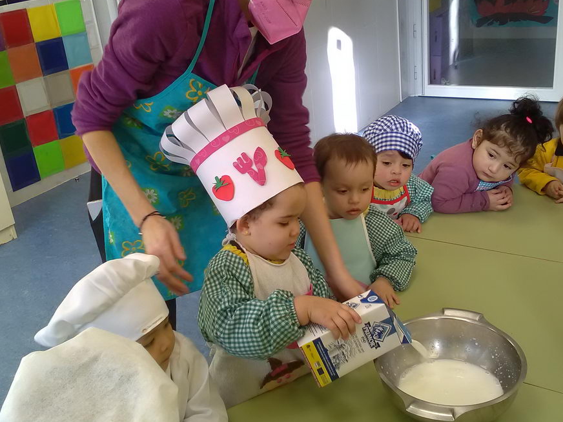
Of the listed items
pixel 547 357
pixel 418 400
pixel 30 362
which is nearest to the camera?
pixel 30 362

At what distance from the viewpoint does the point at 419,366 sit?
1.00 m

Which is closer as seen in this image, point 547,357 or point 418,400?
point 418,400

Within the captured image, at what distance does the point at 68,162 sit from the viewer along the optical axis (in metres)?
3.66

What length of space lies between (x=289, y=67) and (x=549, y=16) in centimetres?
339

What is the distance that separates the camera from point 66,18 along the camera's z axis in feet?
11.4

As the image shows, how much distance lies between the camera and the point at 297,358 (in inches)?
41.7

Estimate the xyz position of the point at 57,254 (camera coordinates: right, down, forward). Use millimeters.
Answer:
(-1064, 207, 2806)

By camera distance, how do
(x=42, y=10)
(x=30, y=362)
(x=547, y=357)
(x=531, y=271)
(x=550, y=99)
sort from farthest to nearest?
(x=550, y=99) → (x=42, y=10) → (x=531, y=271) → (x=547, y=357) → (x=30, y=362)

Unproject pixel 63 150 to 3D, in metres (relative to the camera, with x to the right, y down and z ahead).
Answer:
(-1.33, -0.37, 3.60)

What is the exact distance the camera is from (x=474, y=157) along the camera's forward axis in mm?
1770

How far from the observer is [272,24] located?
3.46ft

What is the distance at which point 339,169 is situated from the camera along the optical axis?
1305 millimetres

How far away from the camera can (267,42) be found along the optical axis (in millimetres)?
1134

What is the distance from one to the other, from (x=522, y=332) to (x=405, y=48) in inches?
144

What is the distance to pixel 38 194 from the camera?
351 cm

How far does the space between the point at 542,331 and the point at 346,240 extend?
439mm

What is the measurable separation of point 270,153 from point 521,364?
502 millimetres

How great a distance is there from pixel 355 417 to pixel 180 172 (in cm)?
60

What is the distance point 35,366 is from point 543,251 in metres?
1.14

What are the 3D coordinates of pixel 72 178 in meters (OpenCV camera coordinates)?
(-1.31, -0.21, 3.71)

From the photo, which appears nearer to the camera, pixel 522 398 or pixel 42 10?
pixel 522 398

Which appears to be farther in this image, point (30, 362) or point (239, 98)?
point (239, 98)
